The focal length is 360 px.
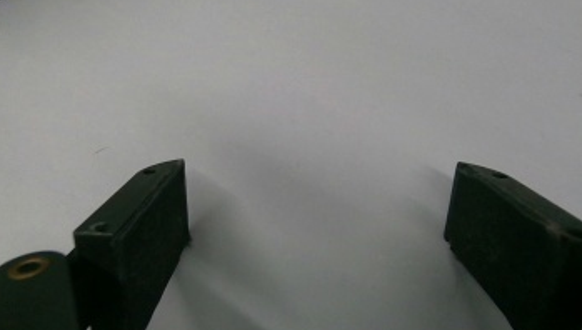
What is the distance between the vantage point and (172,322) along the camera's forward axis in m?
0.09

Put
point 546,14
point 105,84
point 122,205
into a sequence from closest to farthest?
point 122,205, point 105,84, point 546,14

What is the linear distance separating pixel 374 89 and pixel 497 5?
7.3 cm

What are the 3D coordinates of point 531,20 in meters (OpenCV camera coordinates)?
(0.098, -0.059, 0.147)

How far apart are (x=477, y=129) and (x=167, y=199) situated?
0.332 ft

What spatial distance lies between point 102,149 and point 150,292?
65 mm

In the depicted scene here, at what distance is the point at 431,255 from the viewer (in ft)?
0.34

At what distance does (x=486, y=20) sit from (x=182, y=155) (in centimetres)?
13.1

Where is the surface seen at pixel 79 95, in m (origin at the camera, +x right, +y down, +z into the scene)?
(-0.075, -0.025, 0.126)

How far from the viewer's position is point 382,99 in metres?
0.13

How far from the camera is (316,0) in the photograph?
0.15m

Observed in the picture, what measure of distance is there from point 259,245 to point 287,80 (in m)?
0.06

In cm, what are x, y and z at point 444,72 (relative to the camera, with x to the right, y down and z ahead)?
(5.6, -3.4, 13.4)

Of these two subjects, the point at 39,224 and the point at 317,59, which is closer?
the point at 39,224

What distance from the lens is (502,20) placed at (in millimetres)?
147

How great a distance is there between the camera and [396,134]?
0.12m

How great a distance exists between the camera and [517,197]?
0.07 m

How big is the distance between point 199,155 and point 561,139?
4.67 inches

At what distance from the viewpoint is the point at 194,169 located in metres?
0.11

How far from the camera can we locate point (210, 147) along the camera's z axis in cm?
11.7

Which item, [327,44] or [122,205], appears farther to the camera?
[327,44]

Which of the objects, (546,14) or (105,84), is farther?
(546,14)

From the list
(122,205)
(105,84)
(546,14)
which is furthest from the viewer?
(546,14)
